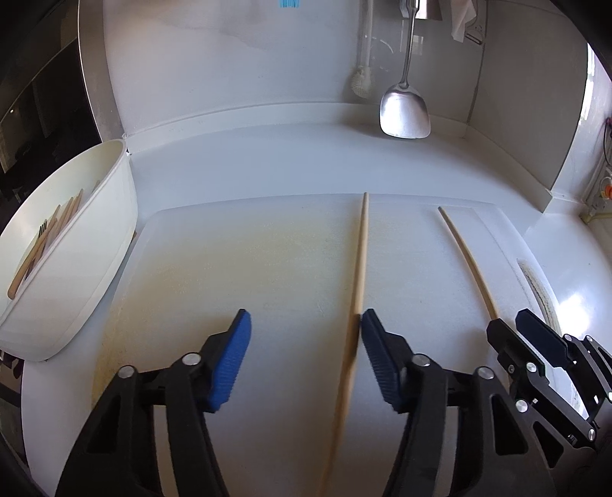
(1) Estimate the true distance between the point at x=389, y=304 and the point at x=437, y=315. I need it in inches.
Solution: 1.3
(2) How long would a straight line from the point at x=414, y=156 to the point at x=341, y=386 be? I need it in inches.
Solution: 12.6
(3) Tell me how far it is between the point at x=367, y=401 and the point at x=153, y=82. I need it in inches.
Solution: 20.3
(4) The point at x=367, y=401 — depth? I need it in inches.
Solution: 3.9
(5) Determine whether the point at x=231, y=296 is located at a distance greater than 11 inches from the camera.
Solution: No.
